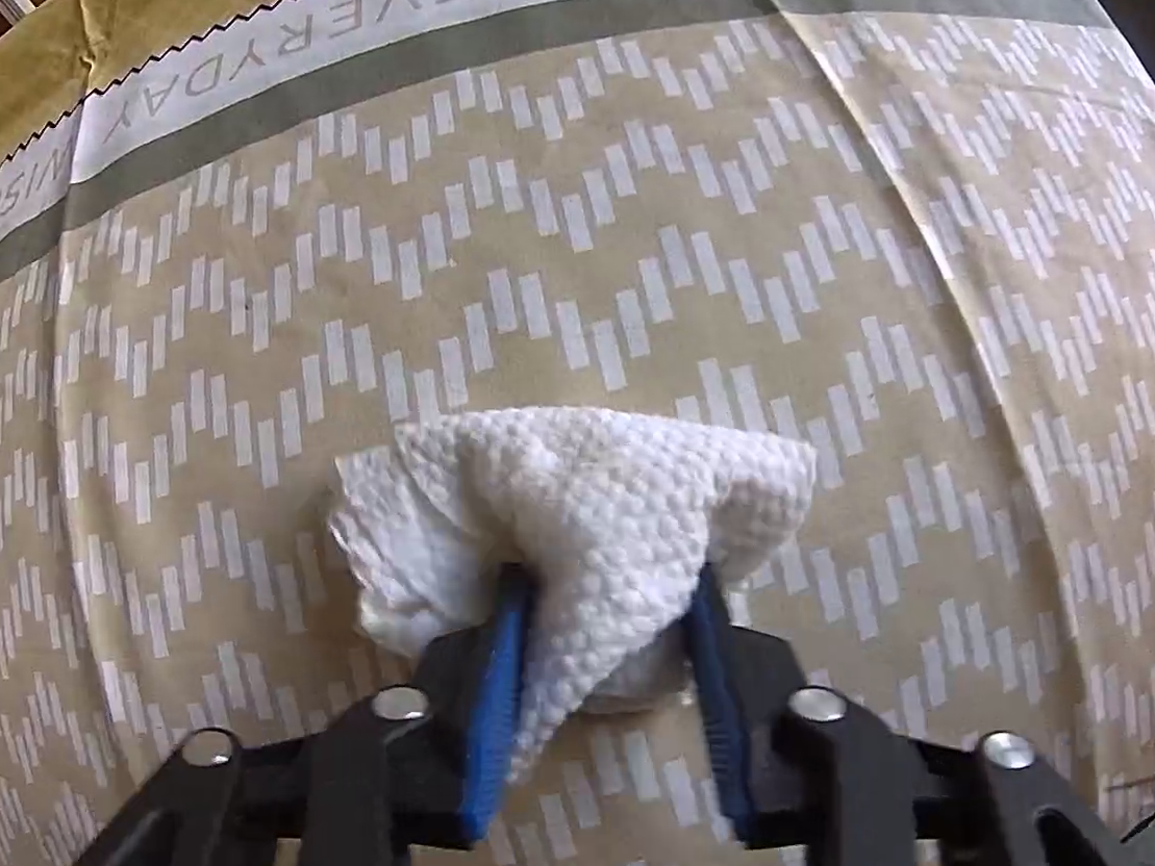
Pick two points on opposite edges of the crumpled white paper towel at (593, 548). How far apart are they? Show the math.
Real size: about 6.1 cm
Endpoints: (512, 408), (674, 687)
Size in pixels = sqrt((674 - 512)^2 + (687 - 408)^2) = 323 px
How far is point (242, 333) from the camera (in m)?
0.14
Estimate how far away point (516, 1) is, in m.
0.17
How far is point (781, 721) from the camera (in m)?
0.07
